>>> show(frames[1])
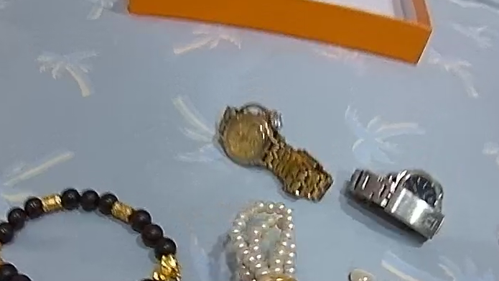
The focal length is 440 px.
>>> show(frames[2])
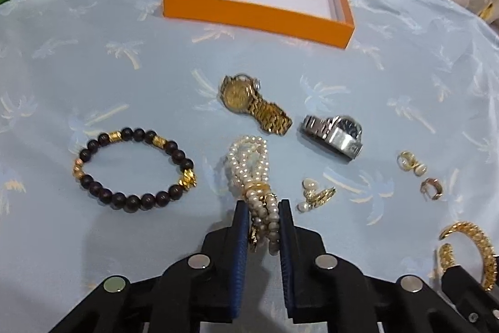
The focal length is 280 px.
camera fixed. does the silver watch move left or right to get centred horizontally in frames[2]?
Left.
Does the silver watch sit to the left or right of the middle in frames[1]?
Right.
